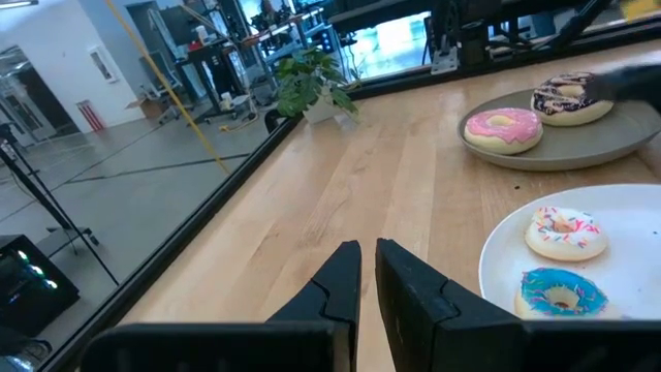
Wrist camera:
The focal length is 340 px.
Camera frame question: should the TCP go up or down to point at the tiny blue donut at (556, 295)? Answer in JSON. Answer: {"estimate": "down"}
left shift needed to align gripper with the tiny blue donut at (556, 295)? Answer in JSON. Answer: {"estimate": false}
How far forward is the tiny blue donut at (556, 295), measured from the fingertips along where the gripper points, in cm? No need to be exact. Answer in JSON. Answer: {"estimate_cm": 8}
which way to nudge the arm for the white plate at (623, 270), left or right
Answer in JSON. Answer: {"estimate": "right"}
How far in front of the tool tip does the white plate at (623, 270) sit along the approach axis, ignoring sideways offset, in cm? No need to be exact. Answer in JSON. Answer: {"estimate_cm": 10}
